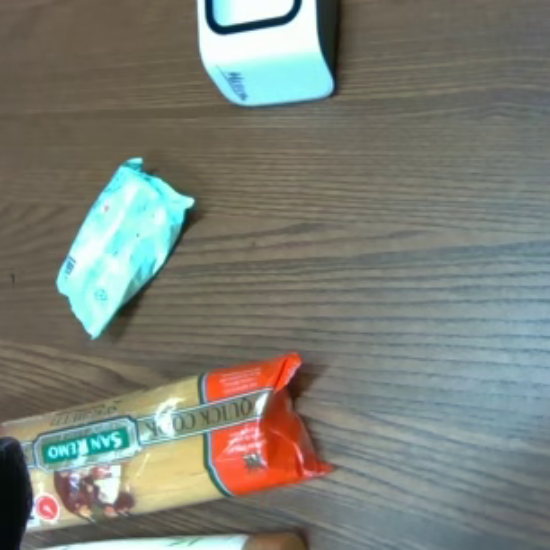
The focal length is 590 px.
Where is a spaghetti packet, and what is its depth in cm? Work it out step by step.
Position in the image: (195, 441)
Endpoints: (108, 399), (131, 512)
Size in pixels = sqrt((131 - 108)^2 + (512 - 399)^2) = 115 px
Physical size ≈ 7.4 cm
Depth = focal length * physical size / size in pixels = 590 * 7.4 / 115 = 38.0 cm
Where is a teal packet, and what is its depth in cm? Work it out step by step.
Position in the image: (130, 227)
Endpoints: (73, 311), (165, 182)
Size in pixels = sqrt((165 - 73)^2 + (311 - 182)^2) = 158 px
Physical size ≈ 12.1 cm
Depth = focal length * physical size / size in pixels = 590 * 12.1 / 158 = 45.2 cm
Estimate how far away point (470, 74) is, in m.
0.397
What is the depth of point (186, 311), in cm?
43.1
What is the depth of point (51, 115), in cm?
53.9
